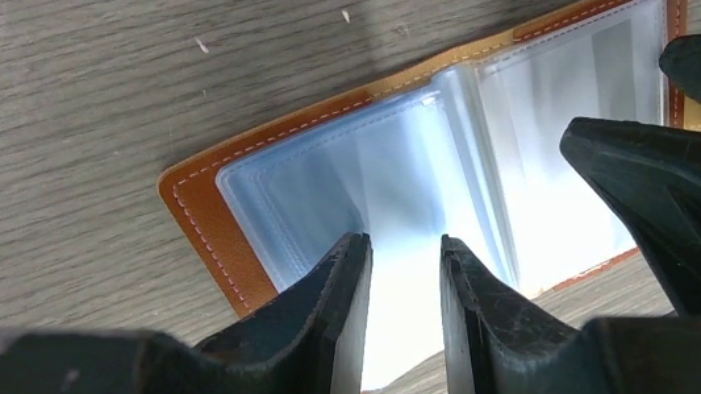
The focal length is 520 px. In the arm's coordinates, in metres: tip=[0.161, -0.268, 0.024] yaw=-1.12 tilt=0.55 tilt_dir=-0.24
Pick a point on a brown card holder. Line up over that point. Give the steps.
Brown card holder: pixel (188, 189)
Spot straight below the gripper: (391, 234)
Error right in the picture ≈ -0.054 m
Error up in the picture ≈ 0.025 m
Picture right, in the arm's axes = (cos(yaw), sin(yaw)) = (cos(-1.12), sin(-1.12)) = (0.436, -0.900)
Picture up, in the arm's axes = (-sin(yaw), cos(yaw)) = (0.900, 0.436)
Move = error right × picture right + error up × picture up = -0.054 × (0.436, -0.900) + 0.025 × (0.900, 0.436) = (-0.001, 0.059) m
Target = tip + move = (0.161, -0.268) + (-0.001, 0.059) = (0.160, -0.209) m
Distance to move = √((-0.001)² + 0.059²) = 0.059 m
Lined up before the move (within 0.02 m)? 0.059 ≥ 0.02, so no
